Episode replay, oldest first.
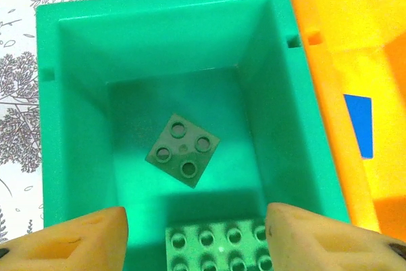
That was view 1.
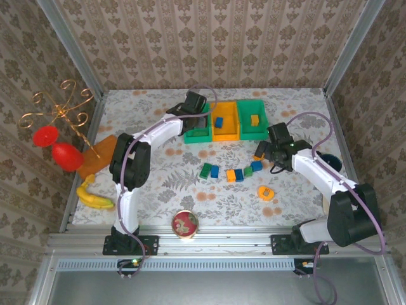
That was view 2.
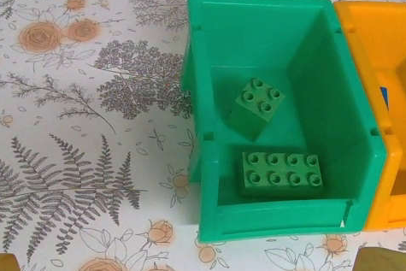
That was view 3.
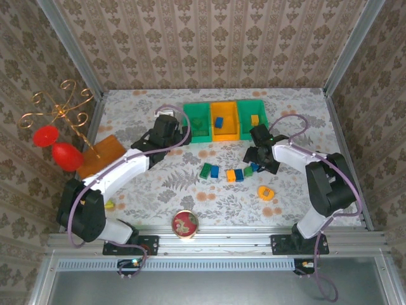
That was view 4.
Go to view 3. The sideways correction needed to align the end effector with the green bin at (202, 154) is 1.1 cm right.
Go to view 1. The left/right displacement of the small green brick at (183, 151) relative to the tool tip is 0.6 cm left.
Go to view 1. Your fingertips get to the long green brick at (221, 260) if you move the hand 1.5 cm right, 6.6 cm down and 3.1 cm forward.
